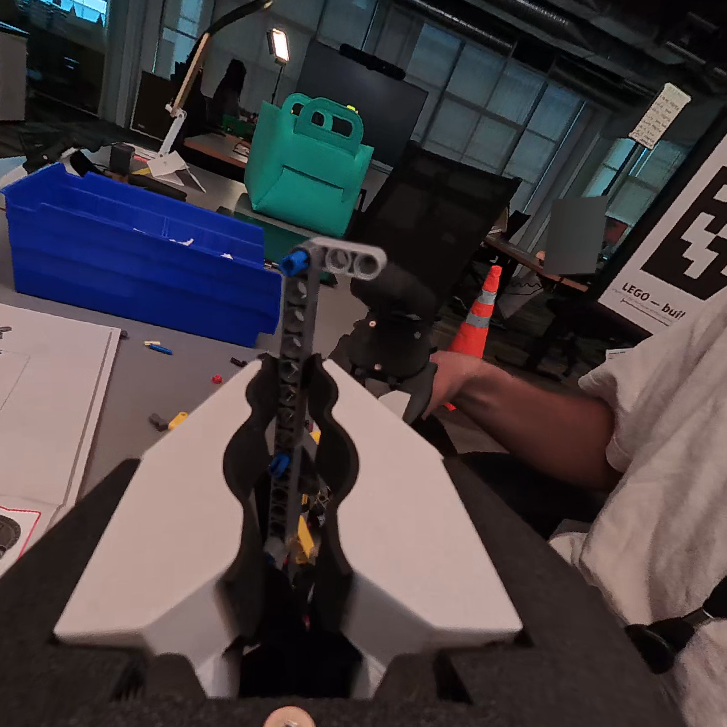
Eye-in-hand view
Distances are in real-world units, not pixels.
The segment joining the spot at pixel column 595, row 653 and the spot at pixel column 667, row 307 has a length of 825 millimeters.
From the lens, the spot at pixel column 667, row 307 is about 772 millimeters away.
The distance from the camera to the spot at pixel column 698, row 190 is 762 millimeters.
